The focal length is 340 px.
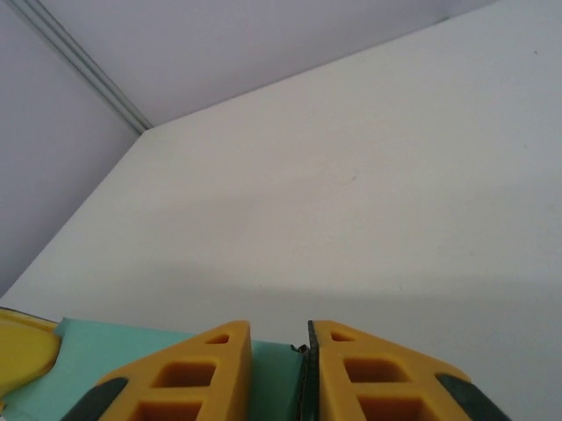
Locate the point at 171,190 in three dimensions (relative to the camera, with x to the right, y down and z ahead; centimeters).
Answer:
(-15.1, -2.6, 46.7)

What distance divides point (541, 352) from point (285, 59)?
1.598 feet

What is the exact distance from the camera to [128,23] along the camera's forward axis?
1.870ft

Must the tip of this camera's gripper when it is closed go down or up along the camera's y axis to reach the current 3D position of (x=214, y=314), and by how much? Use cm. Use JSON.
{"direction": "down", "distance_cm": 4.4}

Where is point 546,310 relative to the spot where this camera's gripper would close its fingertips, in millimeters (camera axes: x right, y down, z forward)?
(120, 10, 62)

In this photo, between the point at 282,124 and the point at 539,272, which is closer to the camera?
the point at 539,272

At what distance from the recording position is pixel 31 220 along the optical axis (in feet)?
1.956

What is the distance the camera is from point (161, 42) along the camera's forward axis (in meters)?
0.578

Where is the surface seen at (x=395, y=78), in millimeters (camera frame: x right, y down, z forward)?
(121, -142, 367)

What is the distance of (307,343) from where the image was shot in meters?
0.206

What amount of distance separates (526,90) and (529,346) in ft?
0.654

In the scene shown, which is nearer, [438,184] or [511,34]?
[438,184]

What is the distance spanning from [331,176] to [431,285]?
0.141 metres

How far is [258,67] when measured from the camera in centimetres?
54.8

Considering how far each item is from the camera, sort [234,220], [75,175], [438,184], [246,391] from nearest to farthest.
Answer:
[246,391], [438,184], [234,220], [75,175]

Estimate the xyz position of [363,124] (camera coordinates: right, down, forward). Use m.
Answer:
(0.080, -0.085, 0.338)

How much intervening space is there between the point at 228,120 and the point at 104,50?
31.1 centimetres

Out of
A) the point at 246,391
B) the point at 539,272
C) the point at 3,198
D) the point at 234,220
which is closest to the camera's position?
the point at 246,391

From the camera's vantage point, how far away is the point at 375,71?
40.2 centimetres

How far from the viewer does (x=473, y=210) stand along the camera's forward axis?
0.690ft

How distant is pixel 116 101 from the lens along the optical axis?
0.709 metres

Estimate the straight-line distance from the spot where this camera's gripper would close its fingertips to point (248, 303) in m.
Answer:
0.165

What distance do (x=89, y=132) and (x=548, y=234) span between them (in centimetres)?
75.4

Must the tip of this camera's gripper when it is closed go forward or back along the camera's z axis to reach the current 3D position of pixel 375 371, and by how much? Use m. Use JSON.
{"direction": "back", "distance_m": 0.021}

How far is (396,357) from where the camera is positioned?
0.230 ft

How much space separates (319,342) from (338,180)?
231 mm

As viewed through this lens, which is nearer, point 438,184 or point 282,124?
point 438,184
